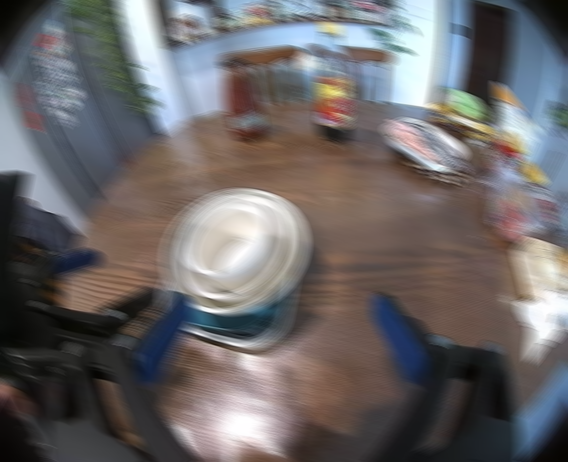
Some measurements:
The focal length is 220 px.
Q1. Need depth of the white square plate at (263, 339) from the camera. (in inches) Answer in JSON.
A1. {"estimate_in": 7.2}

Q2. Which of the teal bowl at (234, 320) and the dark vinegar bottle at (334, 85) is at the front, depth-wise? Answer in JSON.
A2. {"estimate": "teal bowl"}

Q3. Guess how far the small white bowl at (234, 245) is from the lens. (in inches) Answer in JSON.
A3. {"estimate_in": 9.6}

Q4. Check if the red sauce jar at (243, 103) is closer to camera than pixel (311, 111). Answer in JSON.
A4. {"estimate": true}

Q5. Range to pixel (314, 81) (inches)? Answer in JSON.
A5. {"estimate_in": 43.9}

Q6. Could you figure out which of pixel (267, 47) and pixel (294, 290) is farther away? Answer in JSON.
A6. {"estimate": "pixel (267, 47)"}

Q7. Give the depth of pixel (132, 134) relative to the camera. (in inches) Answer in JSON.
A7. {"estimate_in": 39.6}

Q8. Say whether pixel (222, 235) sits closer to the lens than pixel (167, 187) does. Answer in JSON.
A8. {"estimate": true}

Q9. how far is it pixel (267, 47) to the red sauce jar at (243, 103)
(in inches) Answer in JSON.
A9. {"estimate_in": 40.9}

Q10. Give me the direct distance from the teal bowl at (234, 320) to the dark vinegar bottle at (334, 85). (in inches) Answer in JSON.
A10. {"estimate_in": 14.9}

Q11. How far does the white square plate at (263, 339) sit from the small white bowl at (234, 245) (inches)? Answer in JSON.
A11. {"estimate_in": 4.3}

